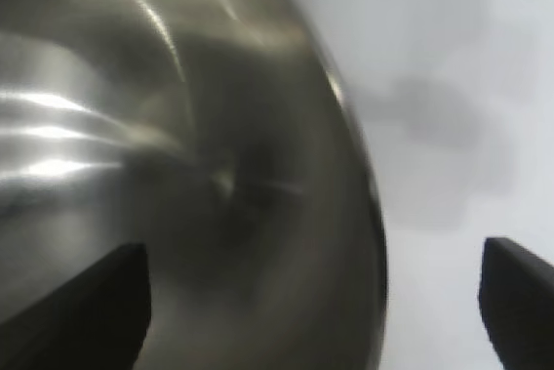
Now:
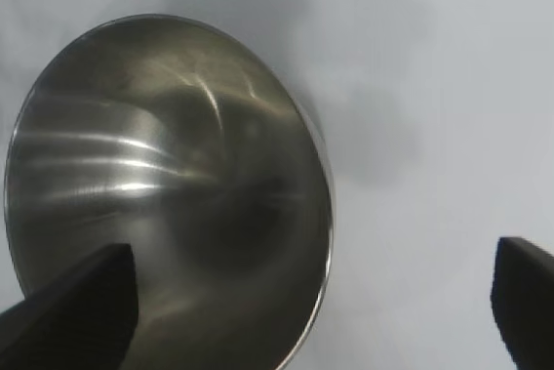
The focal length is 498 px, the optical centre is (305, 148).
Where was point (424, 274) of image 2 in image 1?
hidden
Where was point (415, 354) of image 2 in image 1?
out of view
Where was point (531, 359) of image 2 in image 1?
on the gripper
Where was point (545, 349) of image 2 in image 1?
on the gripper
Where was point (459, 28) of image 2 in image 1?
out of view
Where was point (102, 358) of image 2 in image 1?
on the gripper
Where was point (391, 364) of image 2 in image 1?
out of view
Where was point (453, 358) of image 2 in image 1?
out of view
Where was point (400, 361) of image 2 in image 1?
out of view
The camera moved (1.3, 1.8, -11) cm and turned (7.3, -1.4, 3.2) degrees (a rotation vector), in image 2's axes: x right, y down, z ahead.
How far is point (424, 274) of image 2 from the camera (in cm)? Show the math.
Same point in image 1: hidden, so can't triangulate
Depth: about 29.1 cm
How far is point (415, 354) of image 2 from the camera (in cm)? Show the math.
Same point in image 1: out of view, so can't triangulate
Depth: about 29.1 cm
